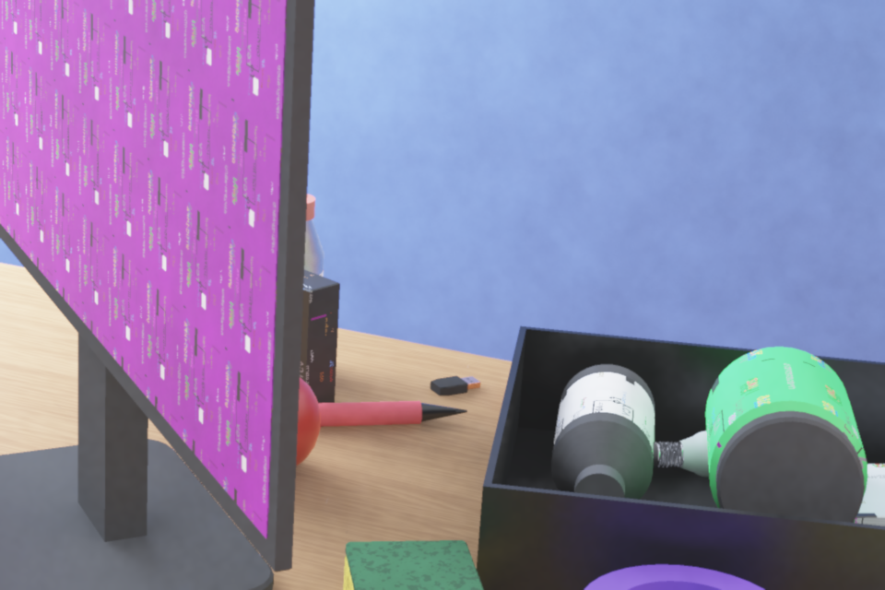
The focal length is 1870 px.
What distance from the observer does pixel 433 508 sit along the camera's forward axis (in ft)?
3.802

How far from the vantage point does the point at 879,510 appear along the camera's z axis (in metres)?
1.120

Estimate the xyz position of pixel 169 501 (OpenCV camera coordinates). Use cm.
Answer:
(-16.4, 12.4, 112.1)

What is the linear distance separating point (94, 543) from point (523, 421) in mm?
337

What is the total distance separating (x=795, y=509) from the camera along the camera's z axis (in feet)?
3.444

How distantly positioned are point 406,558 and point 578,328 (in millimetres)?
752

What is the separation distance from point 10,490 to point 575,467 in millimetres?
341

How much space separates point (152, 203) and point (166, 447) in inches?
13.19

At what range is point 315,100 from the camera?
177.1 centimetres

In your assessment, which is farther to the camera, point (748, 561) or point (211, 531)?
point (211, 531)

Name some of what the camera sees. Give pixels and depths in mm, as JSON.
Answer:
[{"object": "plug", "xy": [454, 385], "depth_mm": 1333}, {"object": "bottle", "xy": [605, 434], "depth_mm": 1133}]

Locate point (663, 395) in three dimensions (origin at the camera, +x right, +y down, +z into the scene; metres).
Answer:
(0.149, 0.068, 1.261)

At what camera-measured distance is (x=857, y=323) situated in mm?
1647

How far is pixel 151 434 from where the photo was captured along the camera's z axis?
1237 mm

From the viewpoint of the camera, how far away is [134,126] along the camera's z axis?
0.909 meters

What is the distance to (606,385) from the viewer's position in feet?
3.916

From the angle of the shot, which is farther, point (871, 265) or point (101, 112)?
point (871, 265)

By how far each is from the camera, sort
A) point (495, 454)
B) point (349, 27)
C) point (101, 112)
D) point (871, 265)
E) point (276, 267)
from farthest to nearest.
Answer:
point (349, 27) > point (871, 265) > point (495, 454) > point (101, 112) > point (276, 267)
